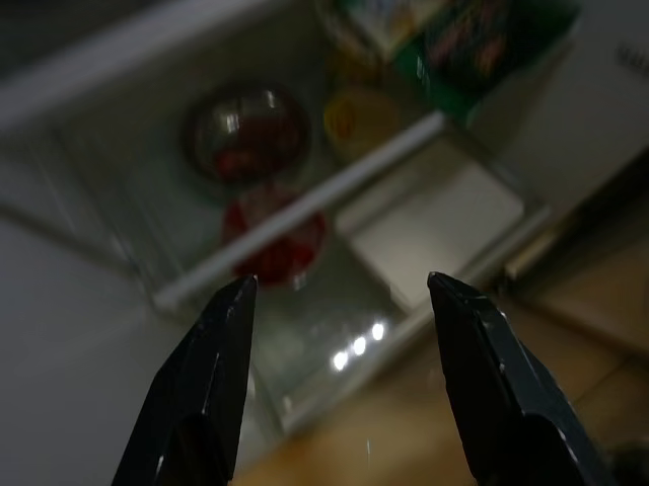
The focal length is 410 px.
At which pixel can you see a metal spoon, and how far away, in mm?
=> I can't see the metal spoon here.
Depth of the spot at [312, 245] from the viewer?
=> 494 millimeters.
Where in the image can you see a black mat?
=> I can't see the black mat here.
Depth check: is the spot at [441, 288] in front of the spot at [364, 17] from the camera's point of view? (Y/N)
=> Y
